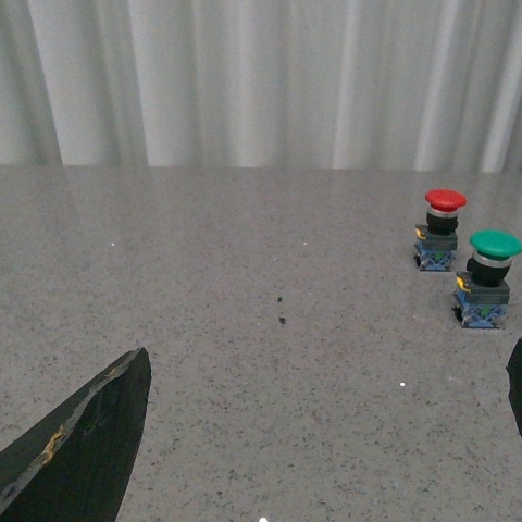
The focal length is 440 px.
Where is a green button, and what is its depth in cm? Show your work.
Position in the image: (498, 245)
Edges: (471, 244), (521, 244)
Size in the image = 521 - 471 = 50 px
Physical size ≈ 3.6 cm
Distance = focal length · physical size / size in the image = 440 · 3.6 / 50 = 31.7 cm
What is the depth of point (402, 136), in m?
0.72
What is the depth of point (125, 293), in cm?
40.0
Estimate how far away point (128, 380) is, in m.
0.09
